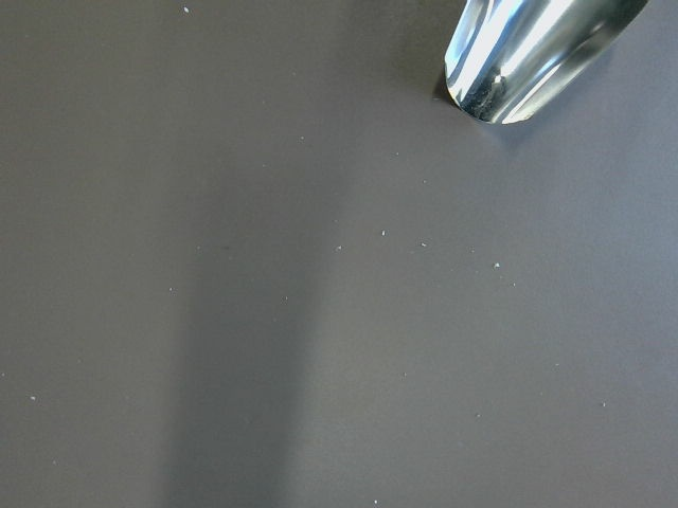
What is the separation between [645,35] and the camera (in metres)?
0.331

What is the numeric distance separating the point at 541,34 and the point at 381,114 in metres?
0.113

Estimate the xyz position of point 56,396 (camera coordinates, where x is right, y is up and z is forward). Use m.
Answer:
(-0.209, -0.106, 0.360)

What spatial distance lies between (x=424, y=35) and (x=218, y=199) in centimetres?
18.3

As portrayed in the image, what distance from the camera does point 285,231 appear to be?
348 millimetres

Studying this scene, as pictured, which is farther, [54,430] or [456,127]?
[54,430]

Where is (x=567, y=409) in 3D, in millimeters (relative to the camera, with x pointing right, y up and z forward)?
(161, -111, 346)

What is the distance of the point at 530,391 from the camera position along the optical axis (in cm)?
34.7

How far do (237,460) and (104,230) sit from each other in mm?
193

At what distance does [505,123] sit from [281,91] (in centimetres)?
15.5

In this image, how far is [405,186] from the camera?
343 mm

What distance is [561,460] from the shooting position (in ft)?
1.142

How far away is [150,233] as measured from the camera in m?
0.351

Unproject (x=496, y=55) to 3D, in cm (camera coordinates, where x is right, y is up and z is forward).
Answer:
(10.1, 12.8, 31.8)

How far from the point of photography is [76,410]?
1.181 feet

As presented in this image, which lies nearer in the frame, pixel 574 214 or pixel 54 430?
pixel 574 214

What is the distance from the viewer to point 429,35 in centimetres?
33.7

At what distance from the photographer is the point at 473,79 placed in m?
0.323

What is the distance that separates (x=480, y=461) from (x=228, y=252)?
235 millimetres

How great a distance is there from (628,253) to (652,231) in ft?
0.072
